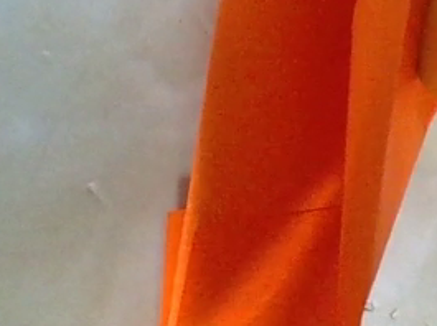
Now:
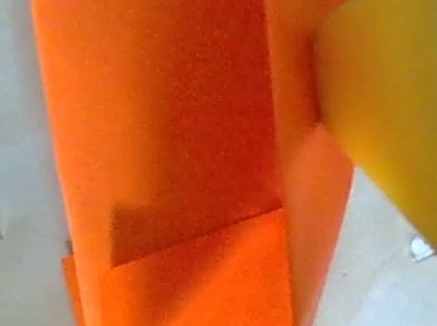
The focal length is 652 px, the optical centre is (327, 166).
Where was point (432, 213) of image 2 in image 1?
moved
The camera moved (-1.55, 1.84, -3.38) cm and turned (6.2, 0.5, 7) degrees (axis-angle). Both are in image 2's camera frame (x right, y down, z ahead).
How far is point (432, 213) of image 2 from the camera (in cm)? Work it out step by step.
Same point in image 1: it moved, so can't triangulate
Depth ≈ 6.7 cm
